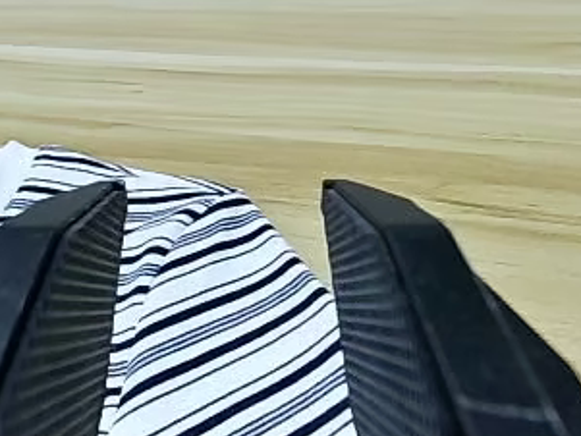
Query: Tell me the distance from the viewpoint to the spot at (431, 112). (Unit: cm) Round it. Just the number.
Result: 28
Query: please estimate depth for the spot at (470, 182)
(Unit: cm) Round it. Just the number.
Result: 25
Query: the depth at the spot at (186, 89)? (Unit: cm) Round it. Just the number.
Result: 31
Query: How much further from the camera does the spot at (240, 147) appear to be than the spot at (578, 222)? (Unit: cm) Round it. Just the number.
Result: 5
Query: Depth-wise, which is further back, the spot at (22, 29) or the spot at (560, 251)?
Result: spot at (22, 29)
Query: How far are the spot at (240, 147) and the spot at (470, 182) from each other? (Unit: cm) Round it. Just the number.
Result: 10
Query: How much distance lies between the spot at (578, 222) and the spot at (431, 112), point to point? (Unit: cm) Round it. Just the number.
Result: 8
